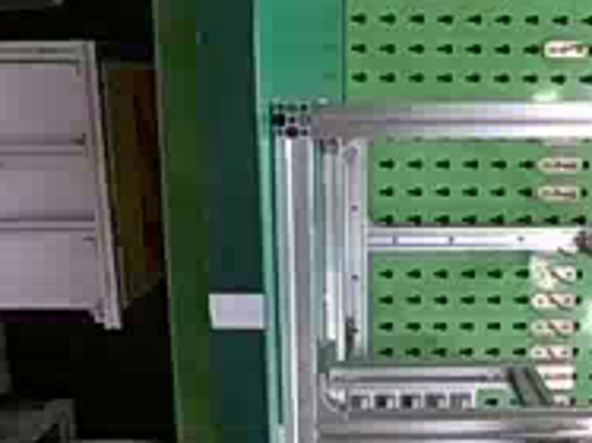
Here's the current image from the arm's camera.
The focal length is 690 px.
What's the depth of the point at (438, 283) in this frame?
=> Somewhere near 123.5 cm.
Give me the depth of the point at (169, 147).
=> 49.2 cm, roughly.
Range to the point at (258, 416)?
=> That's 37.7 cm.
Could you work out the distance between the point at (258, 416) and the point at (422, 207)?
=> Just about 88.7 cm.
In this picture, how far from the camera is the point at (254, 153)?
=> 35.8 cm from the camera.
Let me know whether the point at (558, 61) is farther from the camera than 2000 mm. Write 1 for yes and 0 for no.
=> 0
